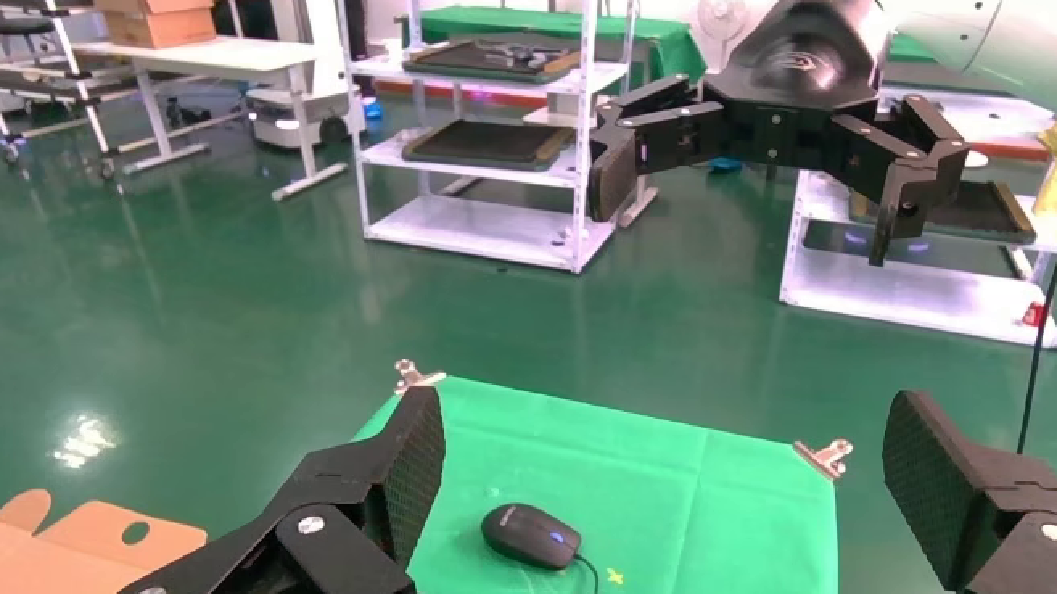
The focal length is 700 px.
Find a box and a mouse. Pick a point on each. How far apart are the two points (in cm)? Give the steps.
Box: at (34, 583), depth ~ 64.8 cm
Mouse: at (526, 535), depth ~ 72.1 cm
Gap across the image ~ 45.2 cm
Depth gap = 72.1 - 64.8 = 7.3 cm
Distance = sqrt(gap across the image**2 + depth gap**2) = sqrt(45.2**2 + 7.3**2) = 45.8 cm
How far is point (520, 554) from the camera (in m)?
0.723
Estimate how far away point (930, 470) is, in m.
0.137
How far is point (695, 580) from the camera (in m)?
0.723
